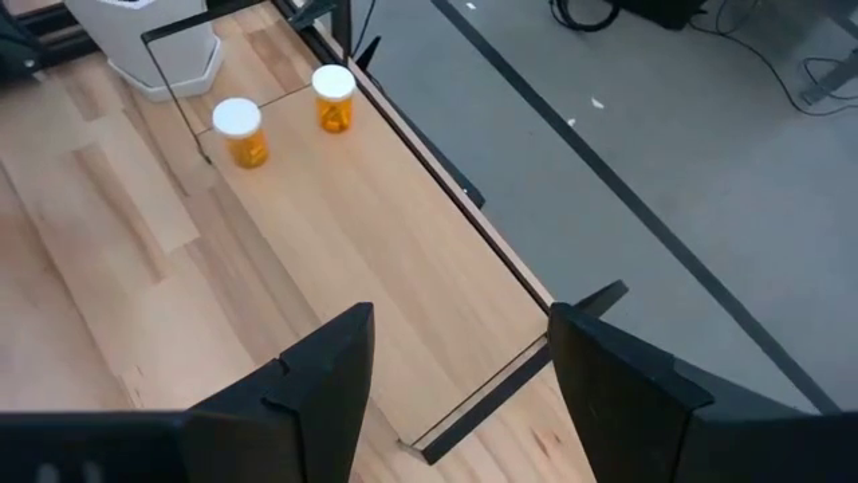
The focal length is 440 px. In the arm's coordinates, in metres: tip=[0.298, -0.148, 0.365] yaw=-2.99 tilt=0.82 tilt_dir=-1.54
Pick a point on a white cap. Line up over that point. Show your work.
White cap: at (236, 116)
Spot straight below the gripper: (392, 420)
Offset right in the picture ≈ -0.167 m
Offset up in the picture ≈ 0.270 m
Picture right, in the arm's axes = (cos(yaw), sin(yaw)) = (cos(-2.99), sin(-2.99)) = (-0.989, -0.151)
Picture up, in the arm's axes = (-sin(yaw), cos(yaw)) = (0.151, -0.989)
Move = offset right * picture right + offset up * picture up = -0.167 * (-0.989, -0.151) + 0.270 * (0.151, -0.989) = (0.206, -0.242) m
New position = tip + move = (0.298, -0.148) + (0.206, -0.242) = (0.504, -0.390) m
Distance to move = sqrt(0.206^2 + (-0.242)^2) = 0.318 m
Lined up before moving (within 0.02 m)? 0.318 >= 0.02, so no
